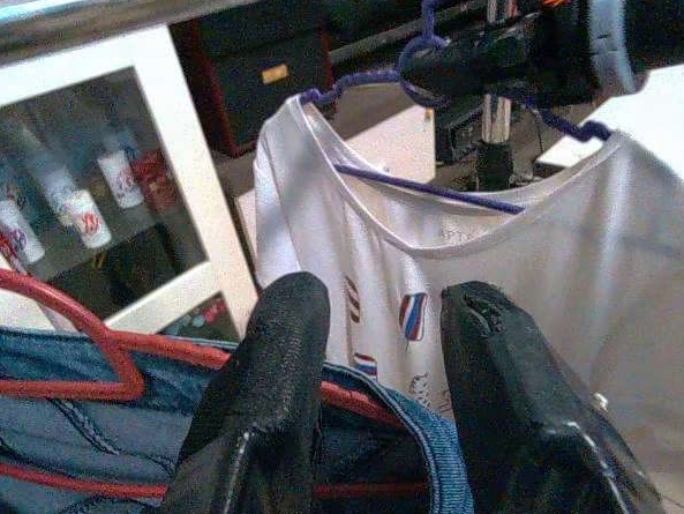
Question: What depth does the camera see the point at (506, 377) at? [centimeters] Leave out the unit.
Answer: 6.6

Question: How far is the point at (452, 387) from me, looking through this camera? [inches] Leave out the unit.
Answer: 3.6

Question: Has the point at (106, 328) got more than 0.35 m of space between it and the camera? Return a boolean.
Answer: False

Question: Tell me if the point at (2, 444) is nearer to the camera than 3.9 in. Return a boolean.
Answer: False

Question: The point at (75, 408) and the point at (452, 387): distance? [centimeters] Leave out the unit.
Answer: 18.8

